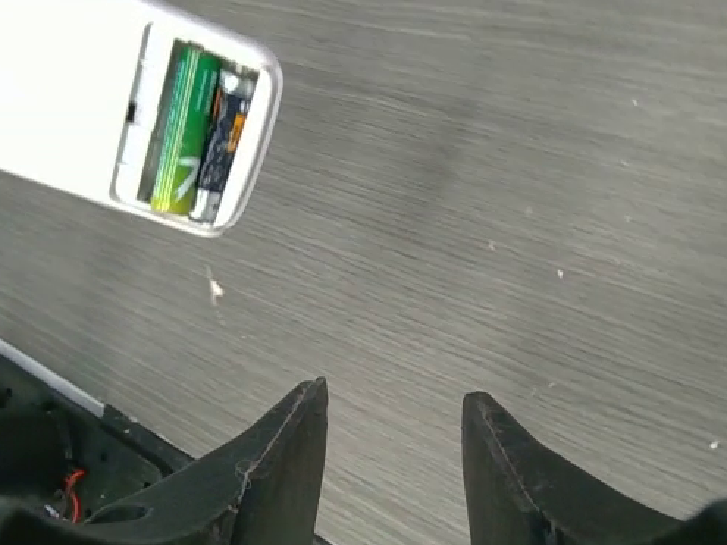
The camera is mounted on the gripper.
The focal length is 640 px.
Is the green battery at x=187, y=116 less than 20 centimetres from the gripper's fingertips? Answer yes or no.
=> yes
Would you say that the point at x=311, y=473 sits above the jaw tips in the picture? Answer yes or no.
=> no
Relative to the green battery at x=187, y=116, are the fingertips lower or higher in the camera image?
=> lower
